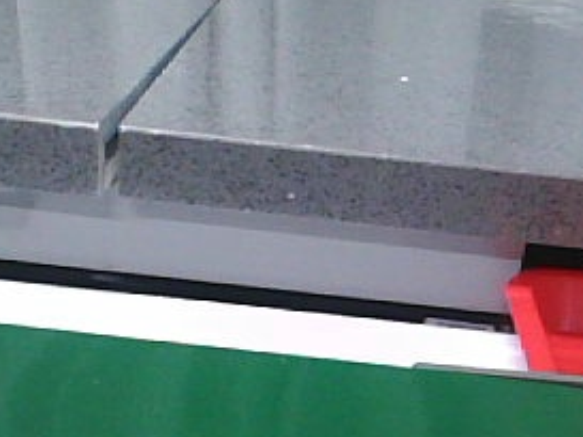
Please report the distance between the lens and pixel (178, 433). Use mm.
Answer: 330 mm
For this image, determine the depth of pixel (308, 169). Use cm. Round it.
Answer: 53 cm
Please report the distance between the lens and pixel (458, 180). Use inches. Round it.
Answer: 21 in
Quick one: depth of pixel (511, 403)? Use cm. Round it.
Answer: 36 cm
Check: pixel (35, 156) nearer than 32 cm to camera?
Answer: no
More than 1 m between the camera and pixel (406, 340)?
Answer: no
